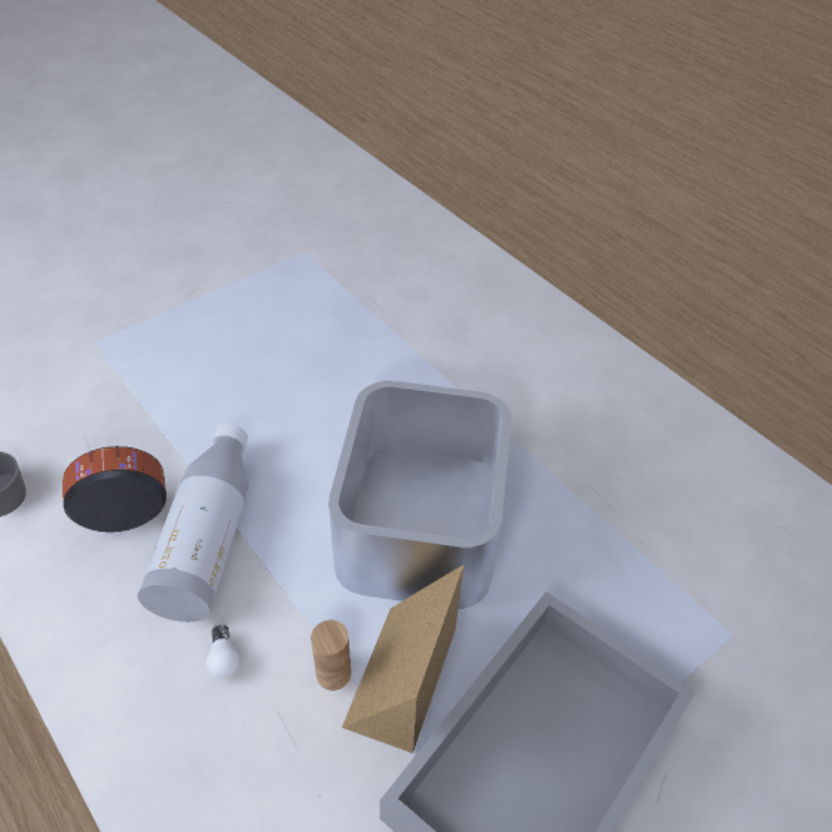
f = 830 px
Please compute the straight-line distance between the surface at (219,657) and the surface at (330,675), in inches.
4

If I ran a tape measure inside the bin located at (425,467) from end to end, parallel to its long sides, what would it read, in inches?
6

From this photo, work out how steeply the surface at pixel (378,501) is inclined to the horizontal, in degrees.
0

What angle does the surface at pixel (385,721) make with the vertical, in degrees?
0

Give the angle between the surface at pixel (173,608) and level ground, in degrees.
90

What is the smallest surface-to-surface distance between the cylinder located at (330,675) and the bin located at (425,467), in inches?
2

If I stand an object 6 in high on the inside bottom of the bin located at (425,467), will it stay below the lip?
no

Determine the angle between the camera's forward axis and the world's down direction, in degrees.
42

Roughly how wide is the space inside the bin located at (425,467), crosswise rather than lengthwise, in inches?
5

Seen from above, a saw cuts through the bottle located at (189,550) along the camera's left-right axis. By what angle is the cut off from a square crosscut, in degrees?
5

